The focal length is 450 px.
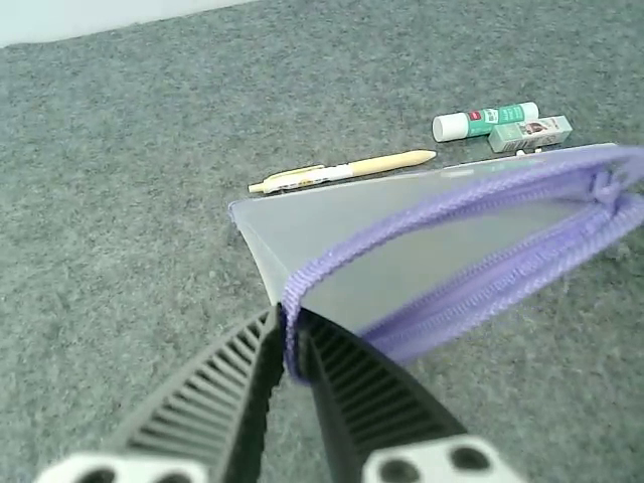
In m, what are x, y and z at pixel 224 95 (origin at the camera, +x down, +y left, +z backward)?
(-0.126, 0.082, -0.390)

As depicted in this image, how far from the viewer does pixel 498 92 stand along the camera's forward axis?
0.391 m

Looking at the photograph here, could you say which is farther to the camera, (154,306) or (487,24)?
(487,24)

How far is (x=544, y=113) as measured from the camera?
379 mm

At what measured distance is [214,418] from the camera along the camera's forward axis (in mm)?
87

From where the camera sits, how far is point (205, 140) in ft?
1.193

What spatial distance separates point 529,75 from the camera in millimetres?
401

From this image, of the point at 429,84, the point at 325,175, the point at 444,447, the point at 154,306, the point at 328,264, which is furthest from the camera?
the point at 429,84

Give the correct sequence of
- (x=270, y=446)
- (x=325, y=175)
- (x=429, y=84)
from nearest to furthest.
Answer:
(x=270, y=446) → (x=325, y=175) → (x=429, y=84)

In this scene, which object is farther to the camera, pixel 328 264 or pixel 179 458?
pixel 328 264

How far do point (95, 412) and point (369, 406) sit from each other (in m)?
0.225

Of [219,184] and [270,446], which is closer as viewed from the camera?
[270,446]

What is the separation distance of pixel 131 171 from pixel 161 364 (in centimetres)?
15.6

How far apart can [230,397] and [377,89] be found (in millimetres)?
350

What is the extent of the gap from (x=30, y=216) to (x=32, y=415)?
0.142 metres

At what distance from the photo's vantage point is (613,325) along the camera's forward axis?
0.932 ft

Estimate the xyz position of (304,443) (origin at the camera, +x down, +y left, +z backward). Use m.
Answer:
(0.110, 0.009, -0.249)

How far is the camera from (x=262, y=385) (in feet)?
0.340

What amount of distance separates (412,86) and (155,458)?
0.378 meters

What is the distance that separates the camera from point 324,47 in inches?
16.58

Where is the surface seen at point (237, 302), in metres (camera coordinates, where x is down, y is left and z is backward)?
(0.038, 0.053, -0.292)

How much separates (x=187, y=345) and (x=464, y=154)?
0.247 meters

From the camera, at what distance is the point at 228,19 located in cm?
44.3
